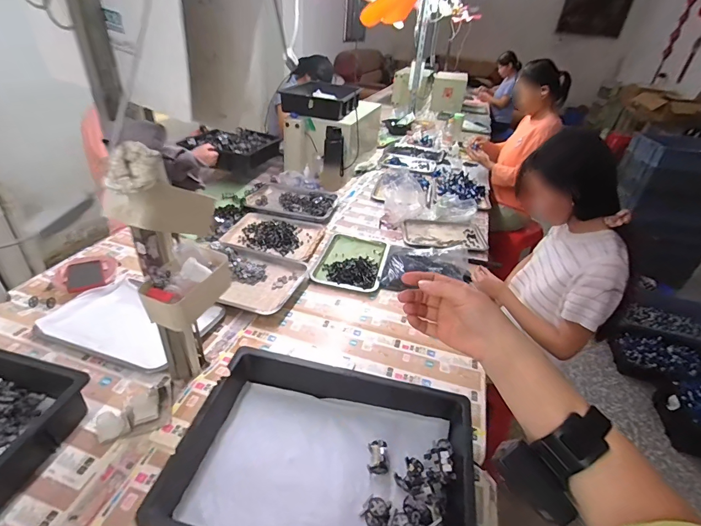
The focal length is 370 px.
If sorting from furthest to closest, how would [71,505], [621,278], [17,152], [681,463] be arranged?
[17,152], [681,463], [621,278], [71,505]

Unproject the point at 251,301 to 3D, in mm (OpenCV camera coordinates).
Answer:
(-267, 103, 989)

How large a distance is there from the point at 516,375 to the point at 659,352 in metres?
1.860

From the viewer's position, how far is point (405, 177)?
4.599 feet

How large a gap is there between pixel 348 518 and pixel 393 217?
1.065 meters

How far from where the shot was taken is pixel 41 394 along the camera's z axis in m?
0.689

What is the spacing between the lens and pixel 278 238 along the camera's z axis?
4.068ft

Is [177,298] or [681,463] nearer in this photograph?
[177,298]

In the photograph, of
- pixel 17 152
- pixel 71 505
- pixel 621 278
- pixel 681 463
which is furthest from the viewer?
pixel 17 152

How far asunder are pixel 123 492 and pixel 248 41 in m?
0.687

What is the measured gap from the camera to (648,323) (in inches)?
74.97

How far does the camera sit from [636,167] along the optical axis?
6.707 ft

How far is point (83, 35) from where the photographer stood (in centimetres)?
41.6

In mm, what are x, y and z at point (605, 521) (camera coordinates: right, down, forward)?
(213, 216, 307)

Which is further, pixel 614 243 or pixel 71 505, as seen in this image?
pixel 614 243

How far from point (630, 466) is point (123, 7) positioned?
0.684 meters

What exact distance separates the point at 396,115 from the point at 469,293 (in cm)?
255.7

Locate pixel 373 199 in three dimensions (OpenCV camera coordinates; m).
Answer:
(0.101, -0.272, 1.584)

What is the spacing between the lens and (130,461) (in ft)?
2.025

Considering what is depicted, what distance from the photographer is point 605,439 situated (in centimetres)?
31.9

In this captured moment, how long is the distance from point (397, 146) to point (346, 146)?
736mm

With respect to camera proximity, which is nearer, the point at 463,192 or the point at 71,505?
the point at 71,505

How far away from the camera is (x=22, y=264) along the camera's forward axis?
1706 millimetres
